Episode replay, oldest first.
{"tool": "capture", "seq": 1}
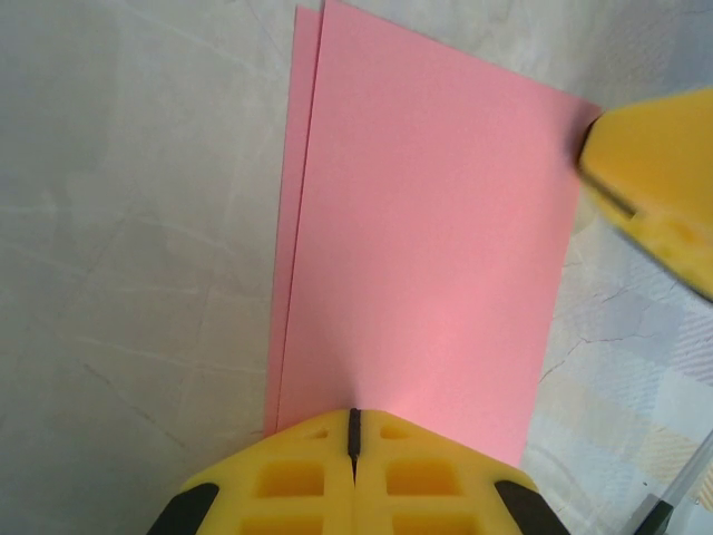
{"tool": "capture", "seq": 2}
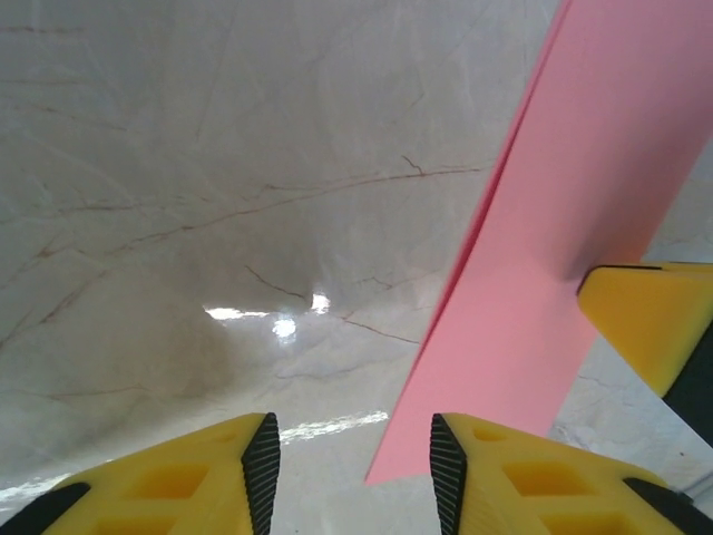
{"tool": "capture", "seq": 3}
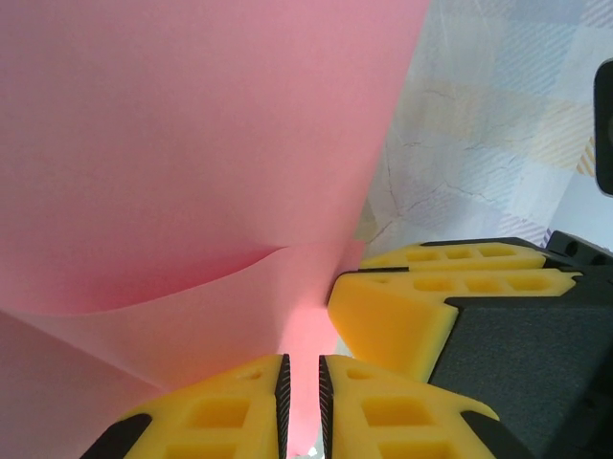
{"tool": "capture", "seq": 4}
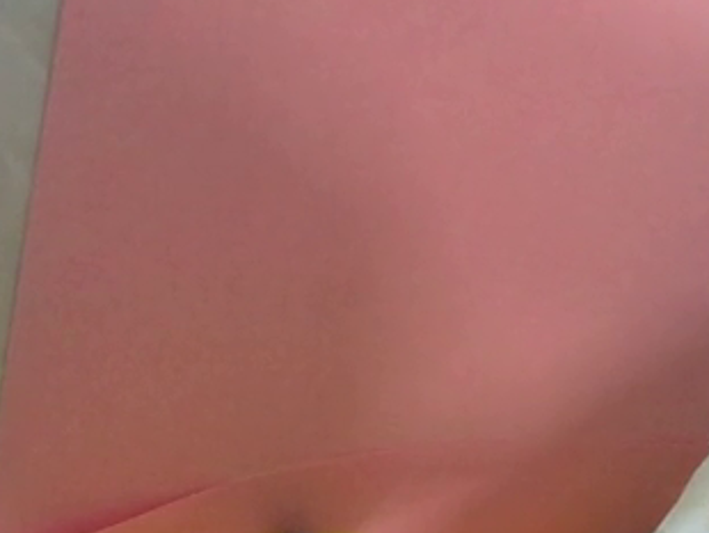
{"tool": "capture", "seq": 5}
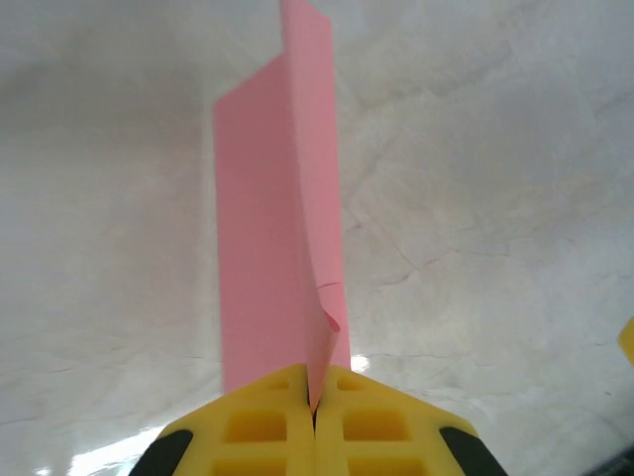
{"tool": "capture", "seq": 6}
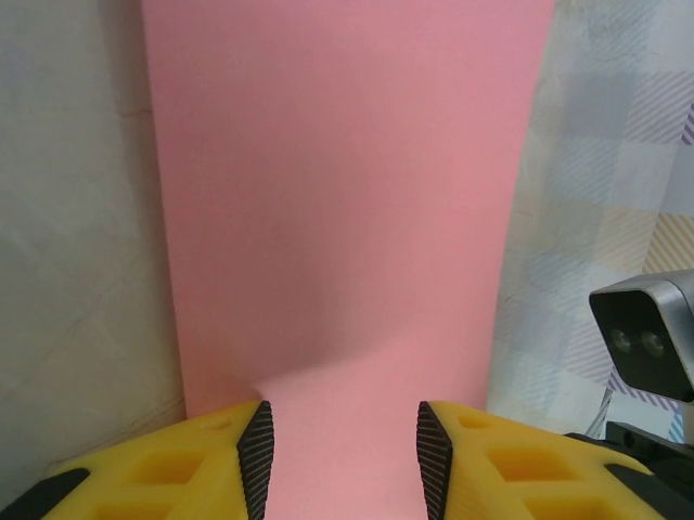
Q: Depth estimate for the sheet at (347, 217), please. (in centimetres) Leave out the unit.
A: 10.2
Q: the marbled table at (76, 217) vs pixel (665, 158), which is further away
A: pixel (665, 158)
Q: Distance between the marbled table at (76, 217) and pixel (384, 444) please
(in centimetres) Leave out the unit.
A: 11.9
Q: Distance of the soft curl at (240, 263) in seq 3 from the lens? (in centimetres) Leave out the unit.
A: 8.4
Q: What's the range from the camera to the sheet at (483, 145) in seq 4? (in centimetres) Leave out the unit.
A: 8.5
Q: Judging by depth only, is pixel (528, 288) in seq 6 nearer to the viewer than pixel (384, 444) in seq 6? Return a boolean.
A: False
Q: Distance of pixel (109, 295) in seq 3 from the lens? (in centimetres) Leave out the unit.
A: 6.3
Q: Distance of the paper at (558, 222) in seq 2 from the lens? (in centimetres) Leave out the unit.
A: 13.7
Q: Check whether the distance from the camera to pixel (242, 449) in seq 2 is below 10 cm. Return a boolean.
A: True
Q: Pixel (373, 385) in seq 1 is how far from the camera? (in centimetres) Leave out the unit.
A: 9.6
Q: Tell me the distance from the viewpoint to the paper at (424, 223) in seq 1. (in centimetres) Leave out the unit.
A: 9.0
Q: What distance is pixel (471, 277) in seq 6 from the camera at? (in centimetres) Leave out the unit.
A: 15.8
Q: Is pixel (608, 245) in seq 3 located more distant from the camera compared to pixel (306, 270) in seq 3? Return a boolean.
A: True
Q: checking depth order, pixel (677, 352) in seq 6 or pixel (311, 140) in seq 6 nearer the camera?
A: pixel (311, 140) in seq 6
